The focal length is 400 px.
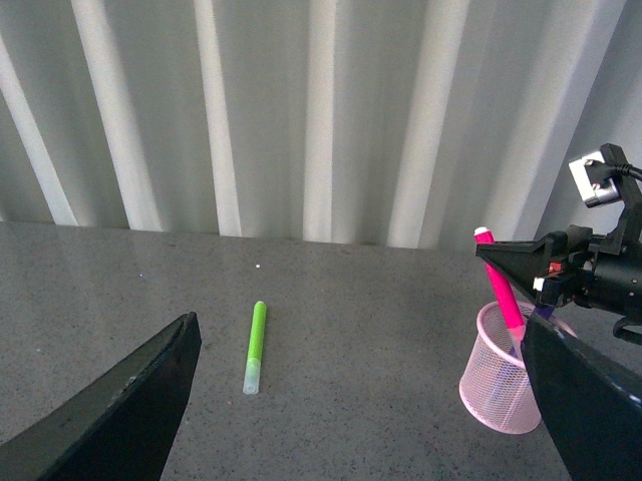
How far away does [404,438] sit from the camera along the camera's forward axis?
0.373 m

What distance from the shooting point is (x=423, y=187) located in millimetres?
614

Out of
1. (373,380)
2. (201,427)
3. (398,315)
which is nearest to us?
(201,427)

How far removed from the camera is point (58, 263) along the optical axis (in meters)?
0.598

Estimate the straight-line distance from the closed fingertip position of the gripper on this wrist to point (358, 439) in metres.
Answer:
0.313

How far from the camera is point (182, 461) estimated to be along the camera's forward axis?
13.55 inches

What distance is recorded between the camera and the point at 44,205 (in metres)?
0.702

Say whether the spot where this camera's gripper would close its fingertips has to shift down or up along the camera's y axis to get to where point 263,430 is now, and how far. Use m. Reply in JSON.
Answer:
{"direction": "down", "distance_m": 0.151}

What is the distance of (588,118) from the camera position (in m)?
0.581

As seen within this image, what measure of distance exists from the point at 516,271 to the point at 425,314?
0.234m

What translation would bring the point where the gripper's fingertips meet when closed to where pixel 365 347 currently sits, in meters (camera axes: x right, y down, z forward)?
(0.044, 0.098, 0.372)

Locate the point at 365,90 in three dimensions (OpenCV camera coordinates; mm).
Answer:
(61, -215, 550)

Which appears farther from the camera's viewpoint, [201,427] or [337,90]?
[337,90]

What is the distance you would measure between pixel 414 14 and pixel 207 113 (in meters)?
0.307

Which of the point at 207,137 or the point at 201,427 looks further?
the point at 207,137

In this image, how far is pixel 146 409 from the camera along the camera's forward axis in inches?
2.96

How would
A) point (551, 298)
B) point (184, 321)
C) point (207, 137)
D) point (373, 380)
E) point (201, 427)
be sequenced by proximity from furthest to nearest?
point (207, 137), point (373, 380), point (201, 427), point (551, 298), point (184, 321)

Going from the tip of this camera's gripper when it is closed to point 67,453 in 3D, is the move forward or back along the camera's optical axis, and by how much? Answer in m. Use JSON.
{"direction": "back", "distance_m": 0.044}

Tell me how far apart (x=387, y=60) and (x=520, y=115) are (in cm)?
21.1

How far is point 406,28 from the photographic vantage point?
0.522 m

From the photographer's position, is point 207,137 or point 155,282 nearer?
point 155,282

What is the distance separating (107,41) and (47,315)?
0.358 meters

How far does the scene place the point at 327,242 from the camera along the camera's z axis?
67.9 cm

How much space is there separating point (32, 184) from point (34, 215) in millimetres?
64

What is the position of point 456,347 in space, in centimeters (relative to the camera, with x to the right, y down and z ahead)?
(16.4, 12.2, 48.1)

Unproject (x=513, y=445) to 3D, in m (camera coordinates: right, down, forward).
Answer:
(0.180, 0.187, 0.372)

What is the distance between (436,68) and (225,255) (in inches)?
16.04
